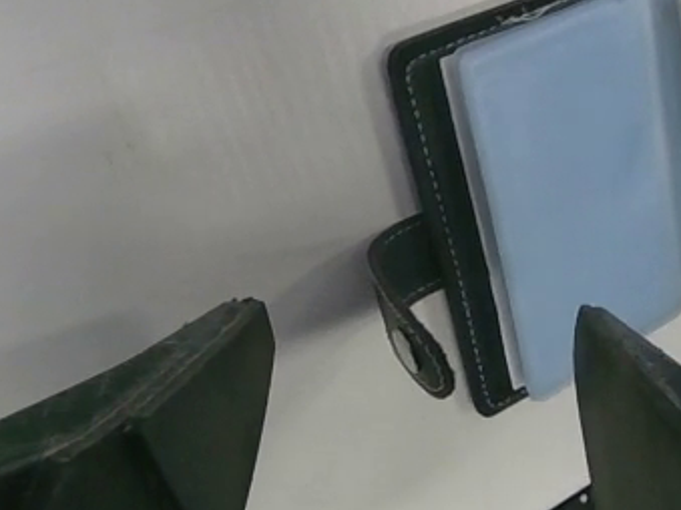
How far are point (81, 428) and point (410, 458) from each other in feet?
0.453

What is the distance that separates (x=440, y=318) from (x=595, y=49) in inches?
3.06

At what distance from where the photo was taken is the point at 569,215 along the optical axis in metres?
0.197

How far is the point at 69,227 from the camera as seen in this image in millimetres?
162

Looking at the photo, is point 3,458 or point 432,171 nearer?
point 3,458

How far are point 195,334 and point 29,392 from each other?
6.3cm

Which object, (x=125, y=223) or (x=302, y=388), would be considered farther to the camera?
(x=302, y=388)

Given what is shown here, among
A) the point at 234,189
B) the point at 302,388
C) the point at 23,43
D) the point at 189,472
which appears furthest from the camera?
the point at 302,388

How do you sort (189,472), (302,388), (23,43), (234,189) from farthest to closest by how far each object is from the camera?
(302,388), (234,189), (23,43), (189,472)

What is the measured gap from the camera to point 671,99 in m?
0.198

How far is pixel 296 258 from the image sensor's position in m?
0.182

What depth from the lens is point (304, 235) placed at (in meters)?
0.181

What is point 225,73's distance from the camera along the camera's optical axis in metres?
0.163

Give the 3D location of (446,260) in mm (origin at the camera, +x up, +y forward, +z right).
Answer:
(-1, 192, 26)

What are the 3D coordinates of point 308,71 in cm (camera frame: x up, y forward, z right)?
(3.9, 16.9, -0.7)

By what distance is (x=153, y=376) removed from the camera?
0.105m

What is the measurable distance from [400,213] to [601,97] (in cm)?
5.8

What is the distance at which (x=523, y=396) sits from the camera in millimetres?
216

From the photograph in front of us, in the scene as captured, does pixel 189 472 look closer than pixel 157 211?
Yes

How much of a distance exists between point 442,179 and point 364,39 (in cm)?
3.8

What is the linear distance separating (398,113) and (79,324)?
0.081 m

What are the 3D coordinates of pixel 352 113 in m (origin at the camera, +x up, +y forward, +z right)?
(0.032, 0.175, 0.003)

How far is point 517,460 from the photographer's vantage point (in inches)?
9.04
